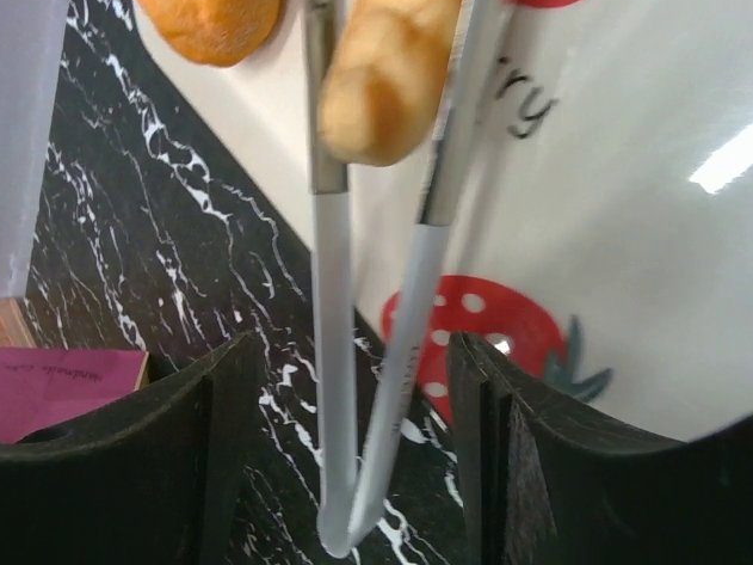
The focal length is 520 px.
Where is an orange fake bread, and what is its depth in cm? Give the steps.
Position in the image: (383, 86)
Edges: (332, 62), (443, 85)
Span in pixels = sqrt((443 - 332)**2 + (85 - 62)**2) = 113 px
Real span ~ 2.9 cm
Distance from the camera = focal length * real span / span in pixels = 520 * 2.9 / 113 = 13.3 cm
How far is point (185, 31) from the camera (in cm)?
20.5
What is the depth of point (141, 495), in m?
0.07
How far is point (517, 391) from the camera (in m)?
0.10
